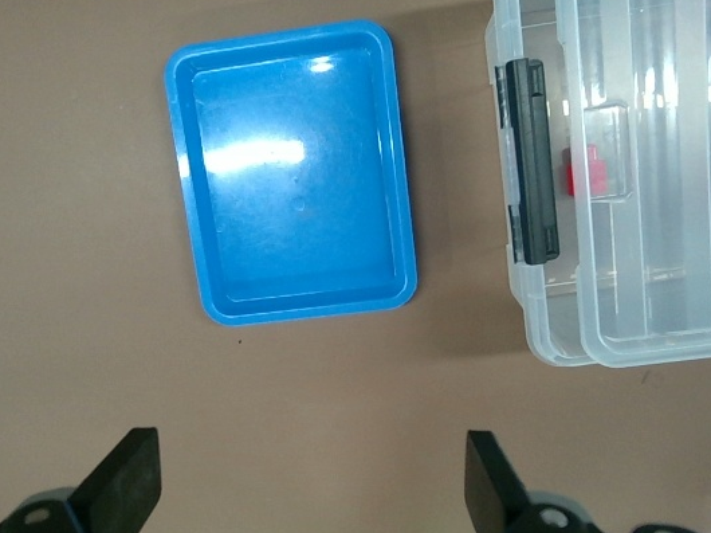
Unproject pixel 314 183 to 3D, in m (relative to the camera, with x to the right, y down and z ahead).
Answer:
(-0.050, -0.101, 0.634)

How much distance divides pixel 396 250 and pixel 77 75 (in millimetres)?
441

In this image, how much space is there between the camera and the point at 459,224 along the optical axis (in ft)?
2.101

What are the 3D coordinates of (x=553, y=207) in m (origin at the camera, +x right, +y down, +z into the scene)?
(0.178, -0.053, 0.471)

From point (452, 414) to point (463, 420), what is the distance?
0.017 m

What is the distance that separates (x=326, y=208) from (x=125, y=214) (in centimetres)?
25.4

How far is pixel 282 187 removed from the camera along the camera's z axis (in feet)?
2.084

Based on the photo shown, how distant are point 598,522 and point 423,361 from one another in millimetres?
330

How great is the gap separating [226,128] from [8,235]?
317mm

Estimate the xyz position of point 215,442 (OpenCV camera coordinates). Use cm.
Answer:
(-18.9, 23.7, 69.5)

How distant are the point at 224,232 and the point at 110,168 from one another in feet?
0.532

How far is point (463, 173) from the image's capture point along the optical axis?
63.0 centimetres

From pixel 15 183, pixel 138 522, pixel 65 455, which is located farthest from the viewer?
pixel 65 455

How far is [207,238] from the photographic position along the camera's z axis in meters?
0.632

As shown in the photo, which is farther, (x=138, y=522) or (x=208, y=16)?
(x=208, y=16)

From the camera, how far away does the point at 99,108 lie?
0.624 meters

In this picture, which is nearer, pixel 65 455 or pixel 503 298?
pixel 503 298

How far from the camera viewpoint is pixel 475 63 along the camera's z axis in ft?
1.997

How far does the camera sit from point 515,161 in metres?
0.464

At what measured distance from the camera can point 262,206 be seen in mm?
639

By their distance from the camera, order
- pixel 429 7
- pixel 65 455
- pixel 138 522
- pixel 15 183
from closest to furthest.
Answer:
pixel 138 522 < pixel 429 7 < pixel 15 183 < pixel 65 455

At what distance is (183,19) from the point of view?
606 millimetres

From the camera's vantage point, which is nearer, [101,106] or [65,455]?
[101,106]
